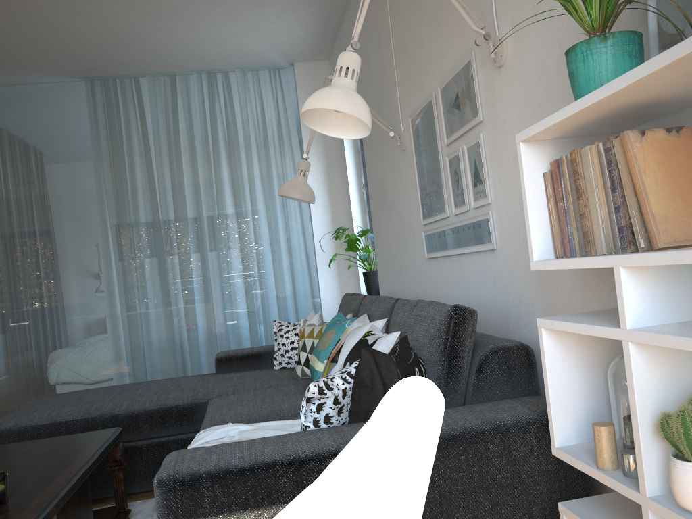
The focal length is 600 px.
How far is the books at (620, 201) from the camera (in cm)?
105.9
